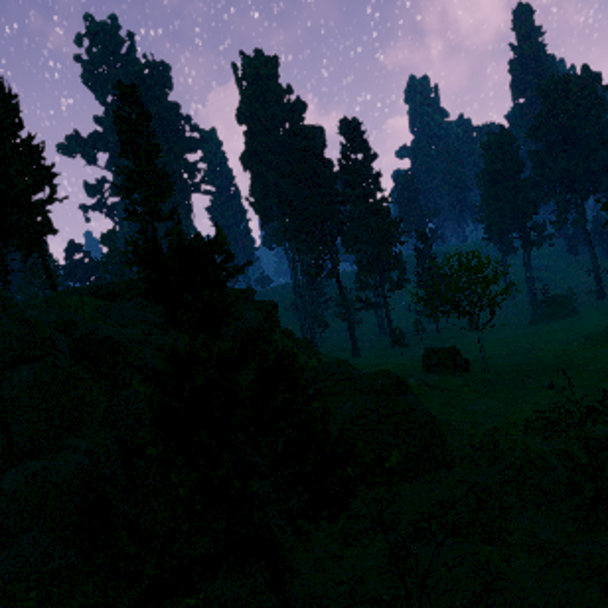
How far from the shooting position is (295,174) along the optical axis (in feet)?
260

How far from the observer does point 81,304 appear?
126ft

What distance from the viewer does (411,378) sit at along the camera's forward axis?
156 ft

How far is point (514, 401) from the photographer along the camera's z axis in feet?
138

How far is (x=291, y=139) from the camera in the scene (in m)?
80.5

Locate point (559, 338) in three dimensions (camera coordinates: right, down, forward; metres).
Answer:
(29.23, 3.92, 70.52)

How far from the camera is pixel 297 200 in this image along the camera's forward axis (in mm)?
79470

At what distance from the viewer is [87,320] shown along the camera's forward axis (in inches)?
1442

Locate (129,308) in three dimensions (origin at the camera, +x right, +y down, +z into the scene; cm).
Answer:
(-1037, 31, 3840)

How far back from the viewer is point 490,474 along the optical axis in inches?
1142

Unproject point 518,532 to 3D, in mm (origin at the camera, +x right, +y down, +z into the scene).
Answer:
(8036, 8492, 22941)

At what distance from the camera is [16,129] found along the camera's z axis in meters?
42.3
